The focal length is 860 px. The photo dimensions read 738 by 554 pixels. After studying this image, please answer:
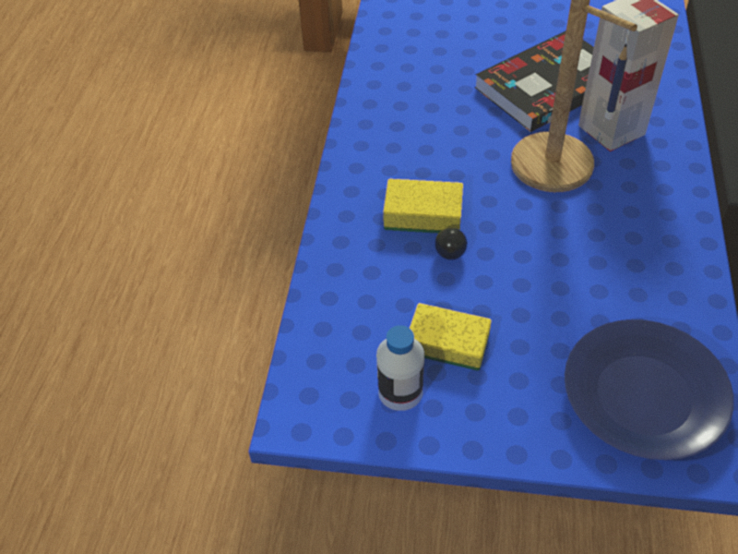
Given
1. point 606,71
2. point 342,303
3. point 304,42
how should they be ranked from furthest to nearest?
1. point 304,42
2. point 606,71
3. point 342,303

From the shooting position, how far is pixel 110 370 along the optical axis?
204.0cm

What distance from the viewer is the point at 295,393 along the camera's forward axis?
1016mm

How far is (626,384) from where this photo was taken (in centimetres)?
100.4

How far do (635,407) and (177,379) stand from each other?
1.283 m

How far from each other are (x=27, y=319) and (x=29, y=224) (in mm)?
331

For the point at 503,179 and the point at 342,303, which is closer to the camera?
the point at 342,303

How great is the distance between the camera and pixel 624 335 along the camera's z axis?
103.5 cm

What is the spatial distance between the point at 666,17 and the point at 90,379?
1.495 metres

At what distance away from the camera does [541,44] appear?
139.0 cm

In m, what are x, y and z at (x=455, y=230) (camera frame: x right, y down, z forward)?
(0.112, -0.060, 1.117)

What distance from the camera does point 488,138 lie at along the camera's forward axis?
1.289 meters

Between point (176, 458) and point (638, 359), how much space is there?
3.857 ft

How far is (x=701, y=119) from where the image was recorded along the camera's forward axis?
1.301 meters

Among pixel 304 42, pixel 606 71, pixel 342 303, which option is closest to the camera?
pixel 342 303

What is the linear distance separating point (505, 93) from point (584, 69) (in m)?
0.140

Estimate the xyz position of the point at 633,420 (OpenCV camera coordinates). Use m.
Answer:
(0.299, 0.162, 0.974)

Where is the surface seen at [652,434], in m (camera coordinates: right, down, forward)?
(0.317, 0.175, 0.962)

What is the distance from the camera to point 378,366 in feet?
3.129

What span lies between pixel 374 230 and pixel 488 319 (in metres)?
0.225

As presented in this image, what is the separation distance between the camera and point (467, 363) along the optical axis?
1.021 meters

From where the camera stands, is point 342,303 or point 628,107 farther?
point 628,107
